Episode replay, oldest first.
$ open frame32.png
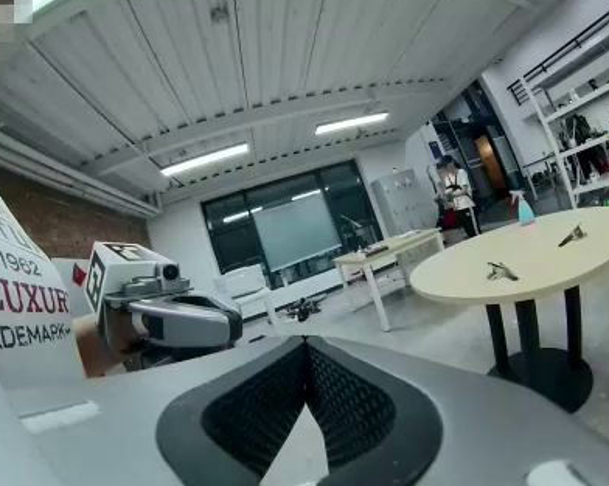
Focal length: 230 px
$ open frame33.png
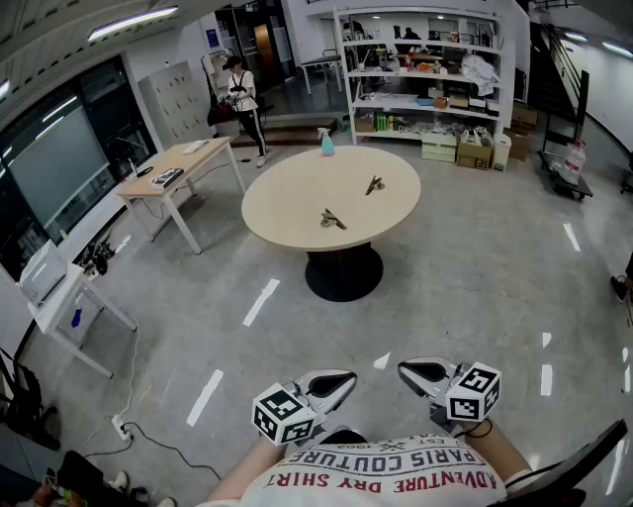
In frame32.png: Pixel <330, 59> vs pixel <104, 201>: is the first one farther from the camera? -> No
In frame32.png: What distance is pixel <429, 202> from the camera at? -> Around 5.11 m
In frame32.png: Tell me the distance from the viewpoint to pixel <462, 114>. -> Around 5.61 m
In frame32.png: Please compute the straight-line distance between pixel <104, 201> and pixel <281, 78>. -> Around 3.02 m
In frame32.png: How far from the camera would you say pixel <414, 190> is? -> Around 4.61 m
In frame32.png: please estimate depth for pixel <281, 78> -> Around 2.29 m
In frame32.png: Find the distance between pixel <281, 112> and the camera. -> Around 2.73 m
